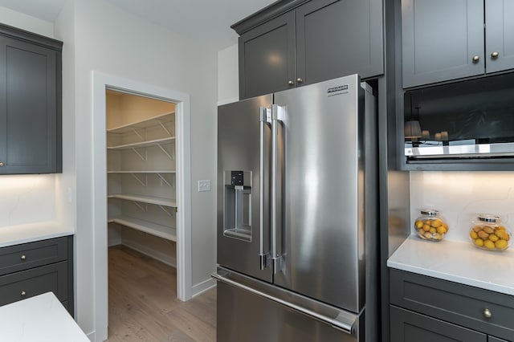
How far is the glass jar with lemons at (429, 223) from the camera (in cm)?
176.7
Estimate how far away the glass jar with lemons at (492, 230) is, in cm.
154.6
